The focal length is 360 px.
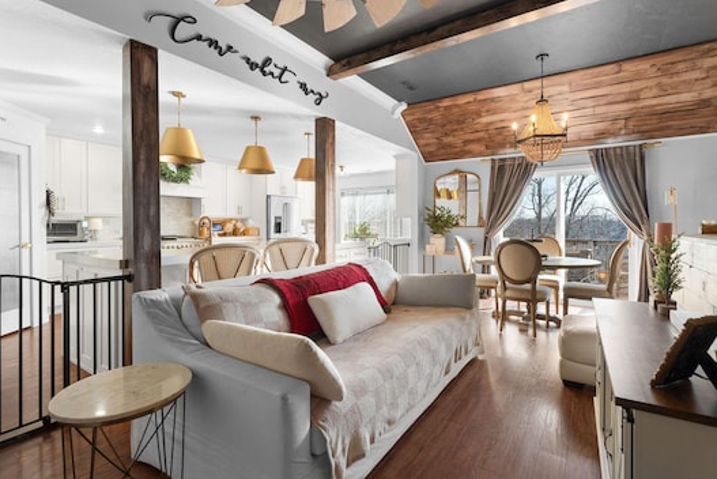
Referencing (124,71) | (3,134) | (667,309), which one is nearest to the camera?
(667,309)

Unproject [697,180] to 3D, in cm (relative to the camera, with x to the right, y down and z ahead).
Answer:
(414, -73, 436)

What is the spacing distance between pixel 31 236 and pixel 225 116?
2.51 meters

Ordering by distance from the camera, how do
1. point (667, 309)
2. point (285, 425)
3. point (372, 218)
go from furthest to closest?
1. point (372, 218)
2. point (667, 309)
3. point (285, 425)

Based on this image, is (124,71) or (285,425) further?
(124,71)

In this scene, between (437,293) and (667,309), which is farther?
(437,293)

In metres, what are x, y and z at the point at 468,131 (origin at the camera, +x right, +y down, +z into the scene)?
(1.60, -1.57, 5.19)

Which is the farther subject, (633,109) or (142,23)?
(633,109)

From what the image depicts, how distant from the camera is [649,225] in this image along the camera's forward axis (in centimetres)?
463

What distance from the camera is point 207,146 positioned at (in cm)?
567

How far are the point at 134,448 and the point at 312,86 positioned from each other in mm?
3123

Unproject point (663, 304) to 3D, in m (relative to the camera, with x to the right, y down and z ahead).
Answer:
(1.61, 0.34, 1.93)

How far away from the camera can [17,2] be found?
5.97ft

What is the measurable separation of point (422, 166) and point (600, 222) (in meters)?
2.76

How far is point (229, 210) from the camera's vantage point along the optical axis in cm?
695

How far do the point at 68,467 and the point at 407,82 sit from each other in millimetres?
4356

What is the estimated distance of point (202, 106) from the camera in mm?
3628

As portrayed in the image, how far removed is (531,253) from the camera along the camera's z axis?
12.1 ft

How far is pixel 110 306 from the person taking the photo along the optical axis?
93.6 inches

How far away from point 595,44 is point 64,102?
509 centimetres

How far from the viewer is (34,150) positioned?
4.03m

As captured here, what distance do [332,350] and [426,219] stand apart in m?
4.18

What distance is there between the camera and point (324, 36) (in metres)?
3.13
